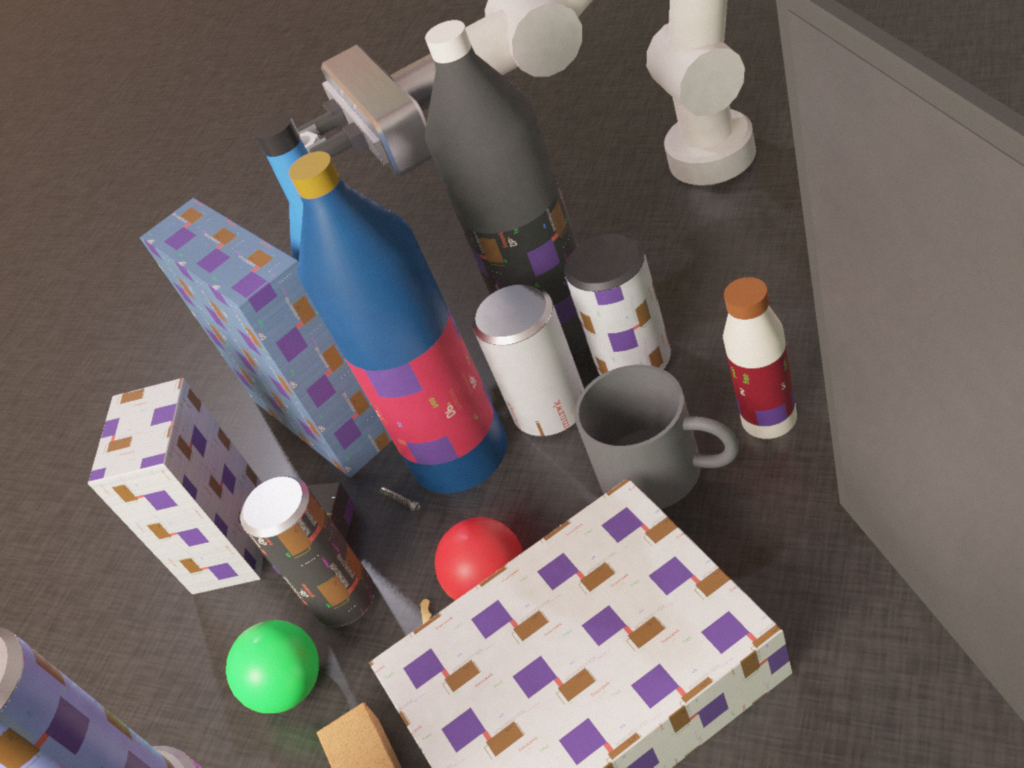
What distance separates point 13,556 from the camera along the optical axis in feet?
3.329

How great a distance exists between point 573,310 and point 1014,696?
1.650ft

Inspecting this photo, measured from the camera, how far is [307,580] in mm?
800

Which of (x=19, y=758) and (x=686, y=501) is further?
(x=686, y=501)

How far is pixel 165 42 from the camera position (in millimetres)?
1701

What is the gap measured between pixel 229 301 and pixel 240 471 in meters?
0.171

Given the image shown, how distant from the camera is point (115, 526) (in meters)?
1.002

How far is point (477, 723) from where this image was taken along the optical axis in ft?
2.285

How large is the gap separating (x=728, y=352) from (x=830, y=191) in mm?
348

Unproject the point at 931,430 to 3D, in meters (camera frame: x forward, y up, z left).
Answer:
(0.481, -0.021, -0.186)

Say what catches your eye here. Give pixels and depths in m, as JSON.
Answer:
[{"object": "bottle", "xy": [758, 360], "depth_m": 0.789}, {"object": "bolt", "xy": [402, 499], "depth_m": 0.912}]

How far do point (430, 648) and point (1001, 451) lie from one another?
43.2 centimetres

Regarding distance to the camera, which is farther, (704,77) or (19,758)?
(704,77)

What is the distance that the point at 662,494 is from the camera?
0.826 m

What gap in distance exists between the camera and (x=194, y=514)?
84.1cm

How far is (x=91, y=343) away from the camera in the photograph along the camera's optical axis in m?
1.210

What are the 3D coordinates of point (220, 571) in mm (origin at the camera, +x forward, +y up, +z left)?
(896, -155, 241)

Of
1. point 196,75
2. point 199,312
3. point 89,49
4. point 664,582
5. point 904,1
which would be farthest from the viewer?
point 89,49
